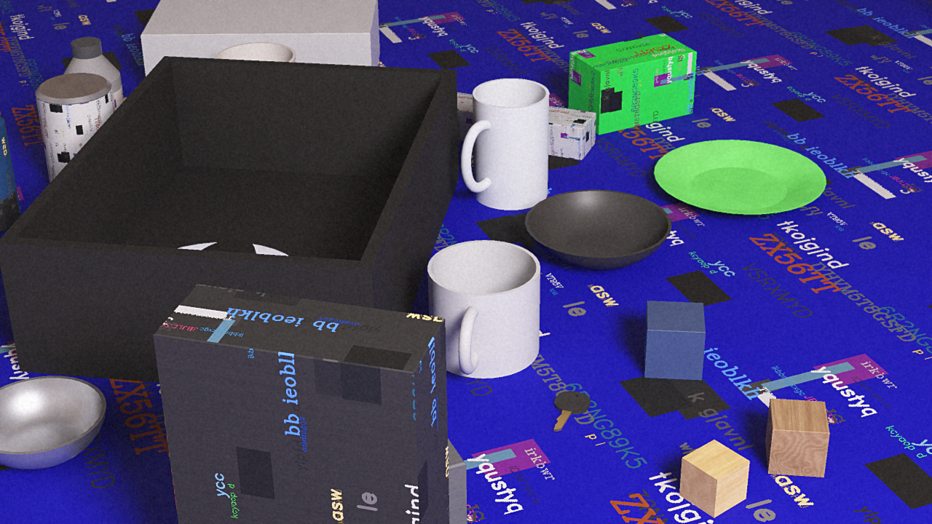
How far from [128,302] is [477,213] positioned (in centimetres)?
40.6

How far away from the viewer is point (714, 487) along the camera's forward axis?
1.04 metres

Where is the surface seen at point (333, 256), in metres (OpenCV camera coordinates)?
(-0.122, -0.005, 1.381)

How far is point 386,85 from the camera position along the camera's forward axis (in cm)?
147.4

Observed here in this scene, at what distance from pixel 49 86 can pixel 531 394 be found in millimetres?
608

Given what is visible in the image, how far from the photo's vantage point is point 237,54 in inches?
64.38

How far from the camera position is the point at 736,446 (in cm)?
112.2

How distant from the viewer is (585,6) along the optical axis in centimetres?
197.3

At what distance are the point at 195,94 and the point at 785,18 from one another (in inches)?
32.09

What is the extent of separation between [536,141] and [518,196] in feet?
0.19

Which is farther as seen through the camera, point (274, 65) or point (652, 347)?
point (274, 65)

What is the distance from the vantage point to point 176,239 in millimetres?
1414

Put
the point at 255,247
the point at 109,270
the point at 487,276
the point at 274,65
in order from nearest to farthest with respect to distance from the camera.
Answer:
1. the point at 109,270
2. the point at 487,276
3. the point at 255,247
4. the point at 274,65

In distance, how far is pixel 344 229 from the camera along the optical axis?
1427 millimetres

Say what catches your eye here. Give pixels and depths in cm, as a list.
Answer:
- plate (740, 177): 151.3 cm

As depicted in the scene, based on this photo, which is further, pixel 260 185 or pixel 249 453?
pixel 260 185

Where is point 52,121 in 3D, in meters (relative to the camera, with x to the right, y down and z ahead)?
(-0.403, -0.137, 1.452)

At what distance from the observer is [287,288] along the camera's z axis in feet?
3.75
